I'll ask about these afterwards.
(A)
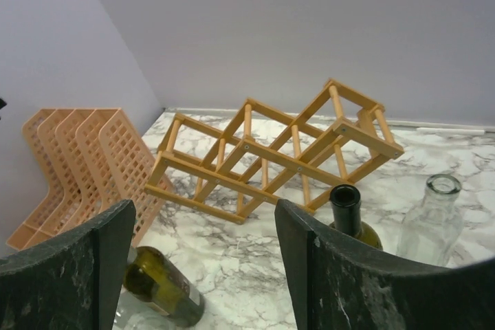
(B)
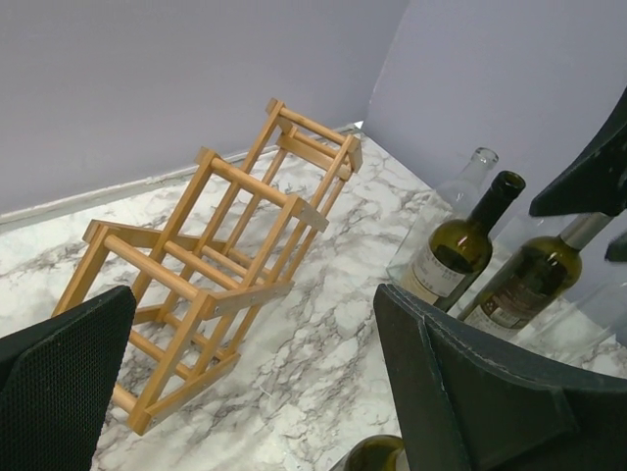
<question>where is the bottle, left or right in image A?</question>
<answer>left</answer>
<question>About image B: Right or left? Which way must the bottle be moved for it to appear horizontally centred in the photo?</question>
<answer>left</answer>
